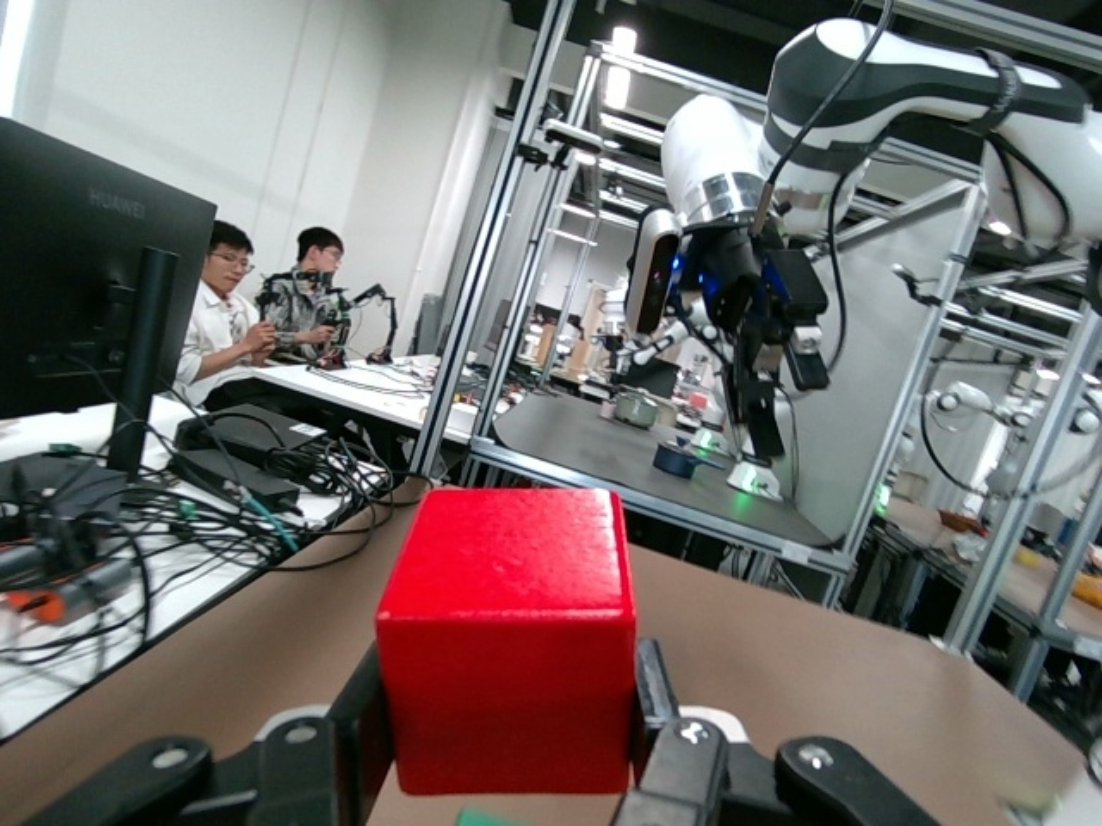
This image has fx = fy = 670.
In this image, is the red block narrower than 0.1 m? Yes
